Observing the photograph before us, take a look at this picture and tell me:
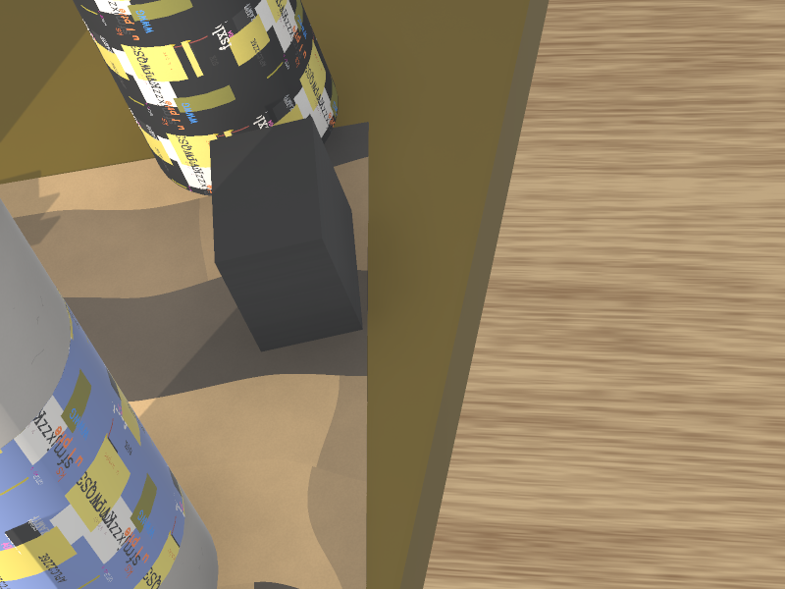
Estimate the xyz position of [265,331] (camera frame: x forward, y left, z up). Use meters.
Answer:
(0.862, 0.051, -0.015)

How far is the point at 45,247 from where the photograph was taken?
0.936m

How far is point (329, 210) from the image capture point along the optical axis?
2.785 feet

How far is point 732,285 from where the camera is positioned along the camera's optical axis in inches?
67.83

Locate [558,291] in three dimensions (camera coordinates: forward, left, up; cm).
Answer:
(176.2, -13.6, 0.3)

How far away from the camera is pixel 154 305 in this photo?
2.956 feet

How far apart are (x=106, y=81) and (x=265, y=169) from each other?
0.556 ft

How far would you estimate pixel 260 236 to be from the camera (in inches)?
32.58

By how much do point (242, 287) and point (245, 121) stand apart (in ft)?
0.269

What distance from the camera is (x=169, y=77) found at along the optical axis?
859 millimetres

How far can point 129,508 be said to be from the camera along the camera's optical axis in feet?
2.425

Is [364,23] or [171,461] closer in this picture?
[171,461]

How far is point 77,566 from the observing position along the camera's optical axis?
2.404ft

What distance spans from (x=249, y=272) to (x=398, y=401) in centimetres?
7.7

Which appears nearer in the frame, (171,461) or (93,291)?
(171,461)

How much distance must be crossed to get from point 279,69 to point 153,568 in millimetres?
224

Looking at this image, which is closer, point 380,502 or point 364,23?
point 380,502

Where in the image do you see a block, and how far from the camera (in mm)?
(285, 235), 825 mm
